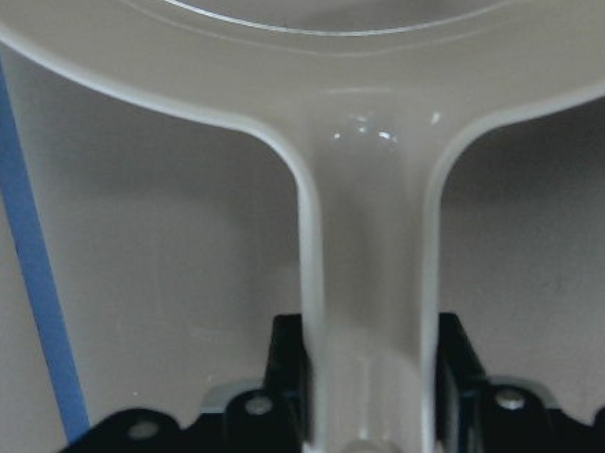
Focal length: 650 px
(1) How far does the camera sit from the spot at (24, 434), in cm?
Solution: Somewhere near 24.7 cm.
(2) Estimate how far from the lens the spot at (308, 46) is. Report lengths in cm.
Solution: It's 18.3 cm away.
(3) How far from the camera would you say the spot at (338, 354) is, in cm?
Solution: It's about 15.2 cm away.
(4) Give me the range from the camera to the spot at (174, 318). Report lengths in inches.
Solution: The spot at (174, 318) sits about 9.0 in away.
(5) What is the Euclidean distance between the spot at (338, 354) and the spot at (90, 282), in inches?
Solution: Close to 4.2 in.
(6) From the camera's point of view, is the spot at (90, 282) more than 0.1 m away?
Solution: Yes.
